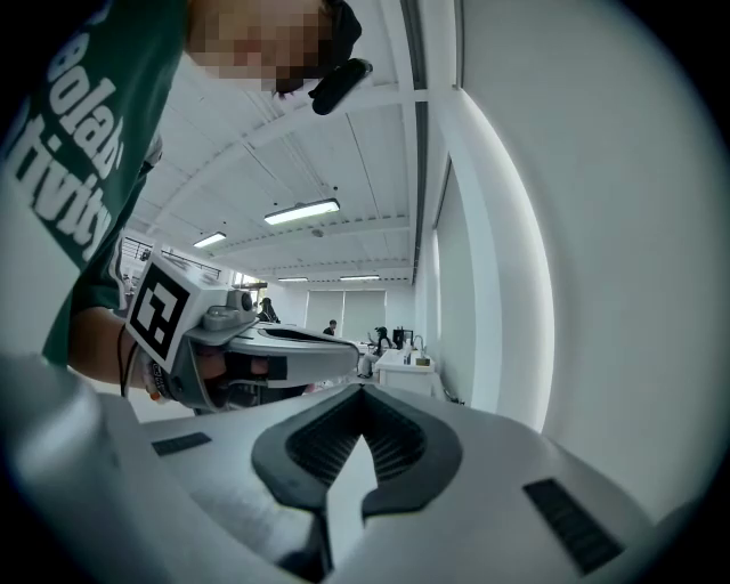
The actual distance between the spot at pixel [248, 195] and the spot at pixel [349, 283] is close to 3.24 m.
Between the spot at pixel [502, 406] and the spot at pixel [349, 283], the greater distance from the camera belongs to the spot at pixel [349, 283].
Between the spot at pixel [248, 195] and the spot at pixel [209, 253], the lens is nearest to the spot at pixel [248, 195].
